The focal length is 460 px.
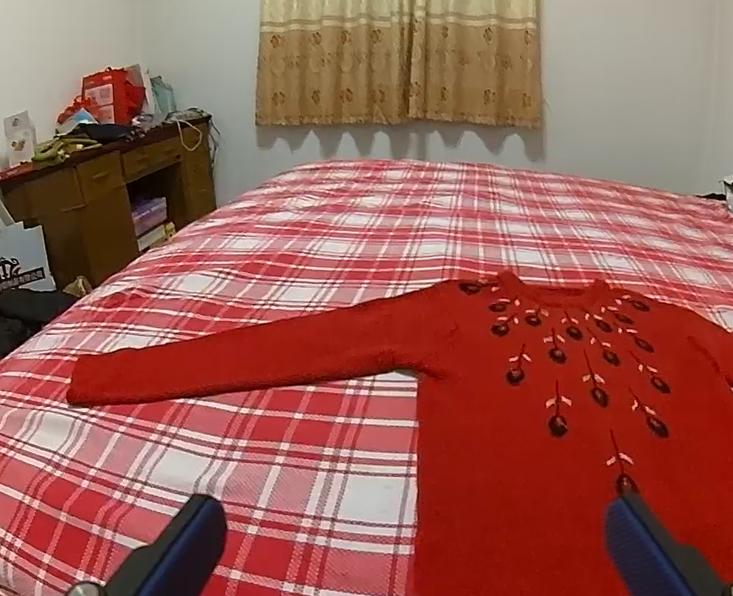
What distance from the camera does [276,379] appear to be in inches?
17.31

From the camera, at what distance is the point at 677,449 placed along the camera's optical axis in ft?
1.017

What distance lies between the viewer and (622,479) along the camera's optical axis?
0.960 feet

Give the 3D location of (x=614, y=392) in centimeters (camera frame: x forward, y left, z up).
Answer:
(38.9, -24.1, -8.7)

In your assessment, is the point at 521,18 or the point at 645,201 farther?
the point at 521,18

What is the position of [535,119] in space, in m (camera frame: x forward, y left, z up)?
(2.074, -0.824, 0.935)

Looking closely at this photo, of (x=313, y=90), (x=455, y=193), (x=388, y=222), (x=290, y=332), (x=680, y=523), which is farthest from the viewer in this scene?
(x=313, y=90)

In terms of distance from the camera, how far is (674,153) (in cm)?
197.7

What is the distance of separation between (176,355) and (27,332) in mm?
1510

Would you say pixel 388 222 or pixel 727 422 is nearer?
pixel 727 422

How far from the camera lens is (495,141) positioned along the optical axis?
7.334 ft

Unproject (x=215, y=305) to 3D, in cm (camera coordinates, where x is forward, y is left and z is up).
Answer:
(59.7, 20.7, -0.5)

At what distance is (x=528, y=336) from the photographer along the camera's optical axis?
1.617 feet

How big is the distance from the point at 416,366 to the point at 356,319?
4.87 inches

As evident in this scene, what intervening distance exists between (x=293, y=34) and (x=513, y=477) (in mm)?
2461

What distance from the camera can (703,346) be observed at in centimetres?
44.8

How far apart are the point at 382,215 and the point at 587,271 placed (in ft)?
1.429

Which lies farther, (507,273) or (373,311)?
(507,273)

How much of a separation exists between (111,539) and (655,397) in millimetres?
503

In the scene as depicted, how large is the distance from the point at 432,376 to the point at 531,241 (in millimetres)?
474

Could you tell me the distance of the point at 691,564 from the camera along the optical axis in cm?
6.2

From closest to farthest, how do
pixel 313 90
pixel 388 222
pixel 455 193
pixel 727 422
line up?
pixel 727 422, pixel 388 222, pixel 455 193, pixel 313 90

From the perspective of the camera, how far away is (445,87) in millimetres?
2114
